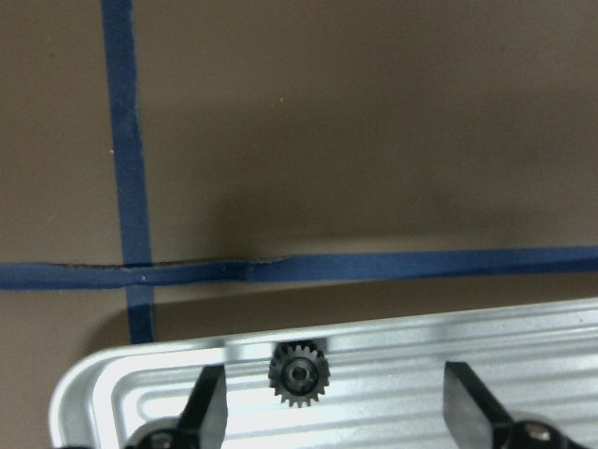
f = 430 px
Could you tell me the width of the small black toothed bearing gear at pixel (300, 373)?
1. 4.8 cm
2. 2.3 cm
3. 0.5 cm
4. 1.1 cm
2. 2.3 cm
